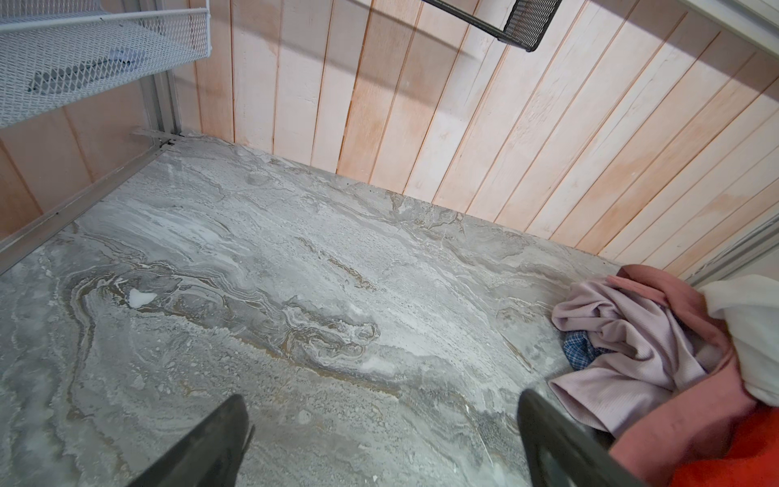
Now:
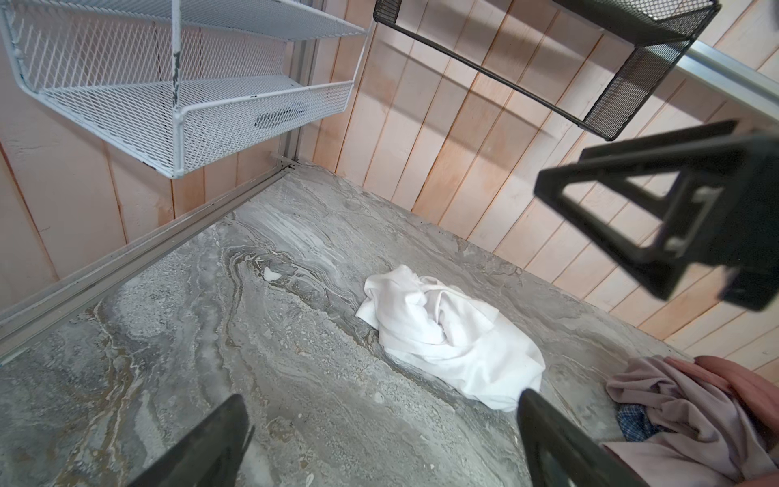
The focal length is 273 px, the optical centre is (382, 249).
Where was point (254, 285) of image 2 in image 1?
[114, 318]
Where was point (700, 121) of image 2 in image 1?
[621, 18]
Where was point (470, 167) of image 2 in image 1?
[391, 109]
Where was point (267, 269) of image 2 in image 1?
[134, 292]
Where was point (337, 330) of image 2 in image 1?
[244, 347]
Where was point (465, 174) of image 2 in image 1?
[387, 118]
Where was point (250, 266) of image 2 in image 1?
[107, 294]
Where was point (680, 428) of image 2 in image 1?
[619, 347]
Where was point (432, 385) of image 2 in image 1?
[370, 378]
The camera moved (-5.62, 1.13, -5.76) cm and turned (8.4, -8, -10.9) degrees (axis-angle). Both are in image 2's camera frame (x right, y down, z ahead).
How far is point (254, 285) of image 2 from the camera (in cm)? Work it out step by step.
Match in image 1: (114, 318)
Lens distortion: small
Without the rotation = (114, 318) rotated by (-8.4, 8, 10.9) degrees = (163, 306)
Parallax in x = 163 - 254 = -91 px
Pixels from centre = 163 - 382 = -219 px
Depth = (focal length × move right - pixels from centre × move ahead) / parallax = (273 × (-5.62) - (-219) × (-5.76)) / (-91) = (-1534.26 - 1261.44) / (-91) = -2795.7 / (-91) = 30.7 cm
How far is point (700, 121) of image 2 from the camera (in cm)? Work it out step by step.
Match in image 1: (621, 18)
Lens distortion: small, but non-square pixels can throw off triangulation
Estimated depth ≈ 42.5 cm
